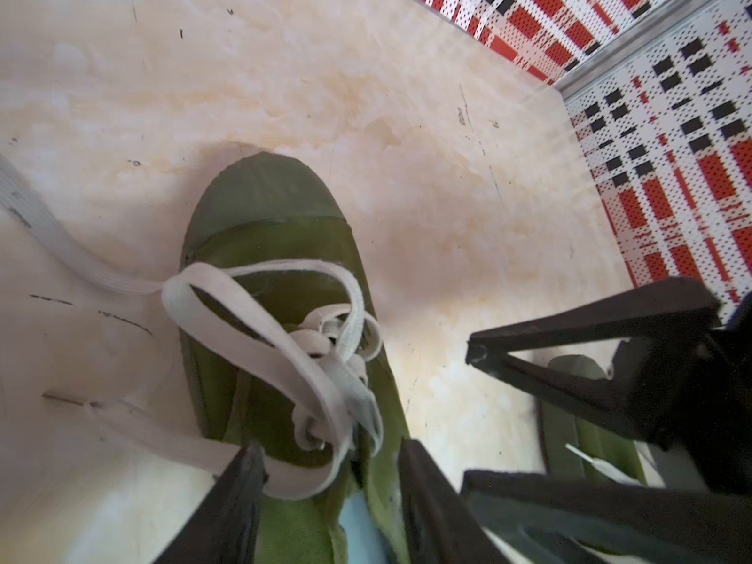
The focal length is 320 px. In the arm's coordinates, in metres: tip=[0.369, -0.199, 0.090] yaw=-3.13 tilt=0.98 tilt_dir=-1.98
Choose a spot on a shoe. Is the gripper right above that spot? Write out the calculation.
Shoe: at (264, 220)
Going straight down, the gripper lands at: (248, 443)
Gap right in the image: about -0.015 m (measured parallel to the ground, though from here the point appears right of the landing spot)
Gap up in the image: about 0.090 m
Image right, in the arm's axes = (cos(yaw), sin(yaw)) = (cos(-3.13), sin(-3.13)) = (-1.000, -0.012)
Image up, in the arm's axes = (-sin(yaw), cos(yaw)) = (0.012, -1.000)
Move = gap right * image right + gap up * image up = -0.015 * (-1.000, -0.012) + 0.090 * (0.012, -1.000) = (0.016, -0.090) m
Target = tip + move = (0.369, -0.199) + (0.016, -0.090) = (0.385, -0.289) m
Distance to move = sqrt(0.016^2 + (-0.090)^2) = 0.091 m
Lined up (within 0.02 m)? 0.091 >= 0.02, so no
